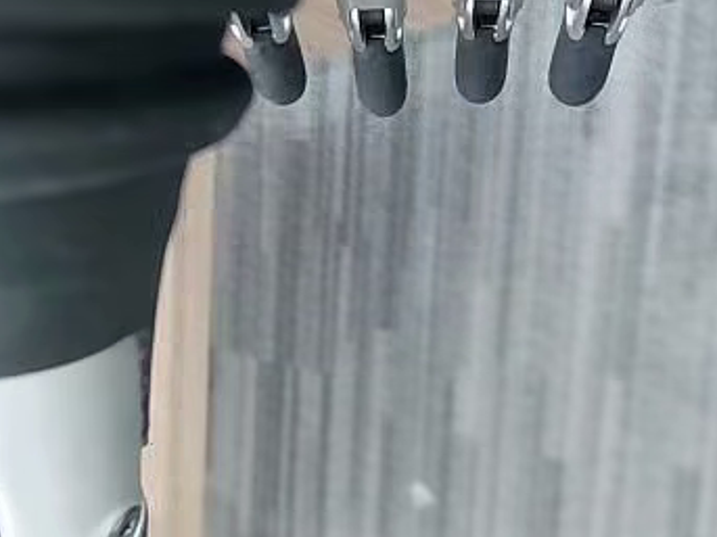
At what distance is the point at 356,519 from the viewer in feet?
2.663

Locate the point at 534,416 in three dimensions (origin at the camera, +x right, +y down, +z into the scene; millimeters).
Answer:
(180, 151, 682)

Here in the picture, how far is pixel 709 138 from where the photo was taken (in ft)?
1.898

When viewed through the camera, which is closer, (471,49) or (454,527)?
(471,49)

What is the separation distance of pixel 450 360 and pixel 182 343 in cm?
38.0

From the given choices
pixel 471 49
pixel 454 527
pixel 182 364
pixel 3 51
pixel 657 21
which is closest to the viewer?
pixel 3 51

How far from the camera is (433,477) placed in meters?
0.751

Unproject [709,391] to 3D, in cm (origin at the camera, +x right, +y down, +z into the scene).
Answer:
(31.2, 10.9, 59.4)

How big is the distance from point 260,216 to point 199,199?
0.292 ft

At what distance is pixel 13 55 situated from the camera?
0.138 ft

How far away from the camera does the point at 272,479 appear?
0.884 meters

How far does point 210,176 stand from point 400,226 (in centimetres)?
29.6

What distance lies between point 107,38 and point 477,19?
0.124 meters

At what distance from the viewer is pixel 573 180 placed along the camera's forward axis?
2.106ft

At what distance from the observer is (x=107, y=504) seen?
65 millimetres

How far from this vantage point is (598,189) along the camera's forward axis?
2.067 feet

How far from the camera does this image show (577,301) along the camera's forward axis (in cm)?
65.0

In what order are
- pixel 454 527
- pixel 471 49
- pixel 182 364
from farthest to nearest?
pixel 182 364
pixel 454 527
pixel 471 49

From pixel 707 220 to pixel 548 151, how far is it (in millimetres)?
156

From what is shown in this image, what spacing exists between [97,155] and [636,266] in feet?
2.085

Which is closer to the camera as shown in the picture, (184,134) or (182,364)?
(184,134)

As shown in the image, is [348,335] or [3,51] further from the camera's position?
[348,335]

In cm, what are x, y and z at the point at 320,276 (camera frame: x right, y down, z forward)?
(-4.7, 1.0, 81.8)
